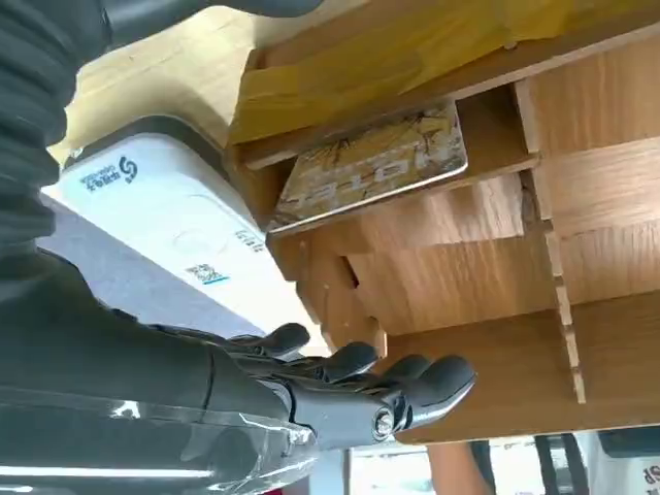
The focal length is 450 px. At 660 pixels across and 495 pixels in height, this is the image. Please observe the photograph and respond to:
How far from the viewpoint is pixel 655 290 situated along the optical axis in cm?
20.6

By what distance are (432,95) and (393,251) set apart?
0.10m

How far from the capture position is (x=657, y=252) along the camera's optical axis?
0.19 m

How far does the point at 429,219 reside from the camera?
18.9cm

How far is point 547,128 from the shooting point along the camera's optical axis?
14.9cm

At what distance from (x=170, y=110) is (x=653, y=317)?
0.26 metres

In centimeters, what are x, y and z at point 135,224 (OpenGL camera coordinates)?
(-10.9, 1.3, -25.7)

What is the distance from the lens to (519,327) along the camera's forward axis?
9.02 inches

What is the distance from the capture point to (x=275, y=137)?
0.523 feet

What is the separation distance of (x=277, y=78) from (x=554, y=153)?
0.11 m

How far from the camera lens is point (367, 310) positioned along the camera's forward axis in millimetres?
252

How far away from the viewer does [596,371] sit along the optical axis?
0.20m

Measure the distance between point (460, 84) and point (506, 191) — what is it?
5.5 centimetres

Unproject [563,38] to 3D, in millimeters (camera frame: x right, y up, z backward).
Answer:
(65, 58, -119)

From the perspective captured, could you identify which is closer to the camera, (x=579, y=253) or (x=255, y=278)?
(x=579, y=253)

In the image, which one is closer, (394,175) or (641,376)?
(394,175)

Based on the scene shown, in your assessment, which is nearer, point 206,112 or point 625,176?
point 625,176

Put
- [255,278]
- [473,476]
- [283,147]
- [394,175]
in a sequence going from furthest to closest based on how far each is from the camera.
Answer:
[473,476] > [255,278] > [283,147] > [394,175]

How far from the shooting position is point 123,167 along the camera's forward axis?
0.22 m

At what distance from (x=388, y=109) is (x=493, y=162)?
0.04m

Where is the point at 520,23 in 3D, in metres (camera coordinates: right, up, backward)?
(0.057, 0.067, -0.129)

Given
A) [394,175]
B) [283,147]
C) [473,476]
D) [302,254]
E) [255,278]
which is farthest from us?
[473,476]
